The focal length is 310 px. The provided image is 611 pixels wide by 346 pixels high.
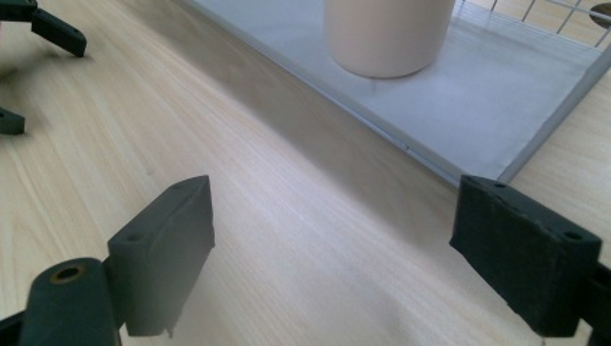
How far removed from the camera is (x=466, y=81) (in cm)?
21.0

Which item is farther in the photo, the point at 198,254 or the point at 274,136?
the point at 274,136

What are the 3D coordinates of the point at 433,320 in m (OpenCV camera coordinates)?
(0.060, 0.069, 0.145)

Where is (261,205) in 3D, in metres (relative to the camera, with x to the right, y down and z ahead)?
(-0.026, 0.020, 0.187)

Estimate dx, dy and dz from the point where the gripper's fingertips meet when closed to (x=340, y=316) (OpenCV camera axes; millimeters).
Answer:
(8, 62, 36)

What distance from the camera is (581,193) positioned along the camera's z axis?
0.176 metres

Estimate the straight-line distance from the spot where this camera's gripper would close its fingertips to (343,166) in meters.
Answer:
0.088

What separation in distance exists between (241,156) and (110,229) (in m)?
0.089

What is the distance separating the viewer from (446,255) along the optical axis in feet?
0.530

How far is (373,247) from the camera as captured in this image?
167mm

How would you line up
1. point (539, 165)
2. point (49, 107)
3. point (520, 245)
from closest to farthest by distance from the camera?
point (520, 245) → point (539, 165) → point (49, 107)

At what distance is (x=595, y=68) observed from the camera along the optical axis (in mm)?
100

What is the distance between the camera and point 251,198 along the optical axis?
19.0 cm

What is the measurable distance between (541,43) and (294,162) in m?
0.201

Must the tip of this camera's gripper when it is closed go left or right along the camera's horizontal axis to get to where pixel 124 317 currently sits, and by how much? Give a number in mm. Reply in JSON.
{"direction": "left", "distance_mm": 48}

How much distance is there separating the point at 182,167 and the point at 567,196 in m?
0.232

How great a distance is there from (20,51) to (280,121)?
0.278 m

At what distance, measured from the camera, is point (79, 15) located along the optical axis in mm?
336

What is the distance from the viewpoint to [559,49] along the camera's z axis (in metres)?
0.222

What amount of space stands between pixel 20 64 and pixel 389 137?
339 millimetres

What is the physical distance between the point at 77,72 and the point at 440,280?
1.085 feet

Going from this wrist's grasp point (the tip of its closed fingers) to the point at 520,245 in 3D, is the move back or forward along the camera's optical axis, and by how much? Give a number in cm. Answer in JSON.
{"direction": "back", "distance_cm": 3.8}

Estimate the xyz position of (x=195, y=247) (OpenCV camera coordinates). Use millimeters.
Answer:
(-31, 21, 87)

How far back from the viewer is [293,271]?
163 millimetres

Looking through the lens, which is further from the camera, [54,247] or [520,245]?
[54,247]

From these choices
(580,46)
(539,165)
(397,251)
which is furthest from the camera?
(580,46)

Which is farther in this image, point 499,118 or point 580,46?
point 580,46
